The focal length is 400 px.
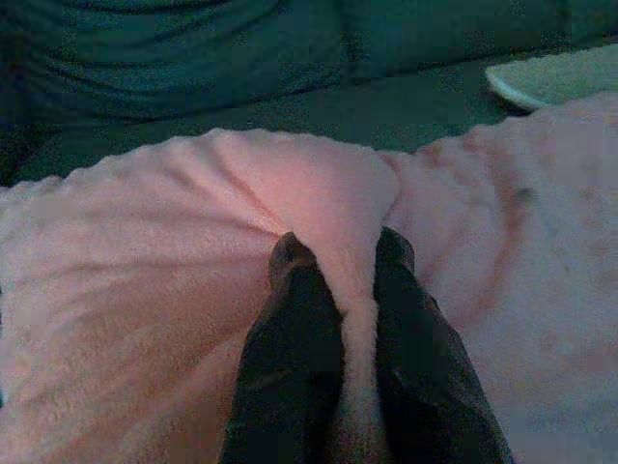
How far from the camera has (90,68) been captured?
51.3 cm

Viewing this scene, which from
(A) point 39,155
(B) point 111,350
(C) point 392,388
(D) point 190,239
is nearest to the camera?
(C) point 392,388

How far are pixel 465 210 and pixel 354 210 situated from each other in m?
0.05

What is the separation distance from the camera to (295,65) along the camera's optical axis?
0.63m

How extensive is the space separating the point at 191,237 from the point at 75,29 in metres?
0.53

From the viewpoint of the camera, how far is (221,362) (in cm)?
8.5

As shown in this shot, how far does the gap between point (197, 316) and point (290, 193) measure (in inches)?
1.48

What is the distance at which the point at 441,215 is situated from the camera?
0.12 m

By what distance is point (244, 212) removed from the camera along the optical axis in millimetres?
112

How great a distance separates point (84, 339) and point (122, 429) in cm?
2.7

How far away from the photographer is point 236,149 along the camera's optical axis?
124 millimetres

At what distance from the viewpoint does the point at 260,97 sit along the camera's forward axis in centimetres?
61.7

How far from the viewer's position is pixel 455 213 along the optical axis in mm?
117

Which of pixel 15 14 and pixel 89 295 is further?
pixel 15 14

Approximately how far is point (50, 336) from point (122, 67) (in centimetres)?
52.5

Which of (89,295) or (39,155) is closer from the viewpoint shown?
(89,295)

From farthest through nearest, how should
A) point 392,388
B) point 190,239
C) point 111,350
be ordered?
1. point 190,239
2. point 111,350
3. point 392,388

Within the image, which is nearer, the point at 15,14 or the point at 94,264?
the point at 94,264

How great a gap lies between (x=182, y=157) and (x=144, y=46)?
19.13 inches

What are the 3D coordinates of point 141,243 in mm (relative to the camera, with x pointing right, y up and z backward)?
(-49, -3, -114)

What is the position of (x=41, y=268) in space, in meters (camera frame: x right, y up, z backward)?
(-0.080, -0.010, -0.116)

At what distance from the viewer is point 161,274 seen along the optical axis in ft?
0.35

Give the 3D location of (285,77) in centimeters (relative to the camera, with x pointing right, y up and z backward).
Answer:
(-4.4, 24.9, -63.0)
